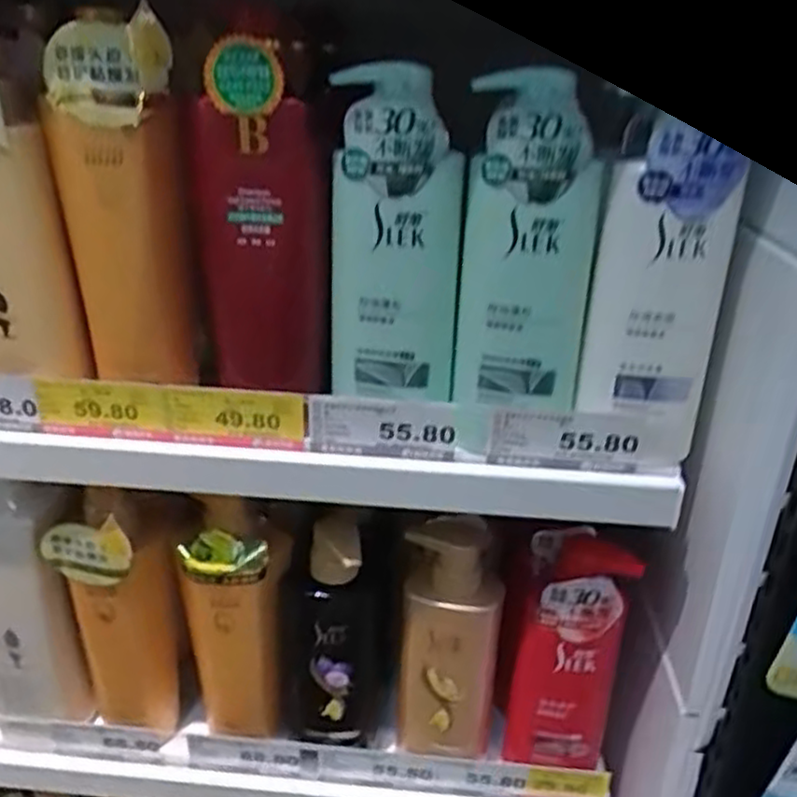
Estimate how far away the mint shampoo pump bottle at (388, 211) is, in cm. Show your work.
Endpoints: (396, 61), (399, 398)
Physical size ≈ 19.7 cm
Size in pixels = sqrt((399 - 396)^2 + (398 - 61)^2) = 337 px
Focal length ≈ 750 px
Depth = focal length * physical size / size in pixels = 750 * 19.7 / 337 = 43.8 cm
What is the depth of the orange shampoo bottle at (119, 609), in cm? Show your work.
Endpoints: (103, 487), (128, 726)
Physical size ≈ 18.5 cm
Size in pixels = sqrt((128 - 103)^2 + (726 - 487)^2) = 240 px
Depth = focal length * physical size / size in pixels = 750 * 18.5 / 240 = 57.8 cm
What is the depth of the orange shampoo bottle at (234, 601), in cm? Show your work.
Endpoints: (239, 497), (219, 734)
Physical size ≈ 18.4 cm
Size in pixels = sqrt((239 - 219)^2 + (734 - 497)^2) = 238 px
Depth = focal length * physical size / size in pixels = 750 * 18.4 / 238 = 58.0 cm
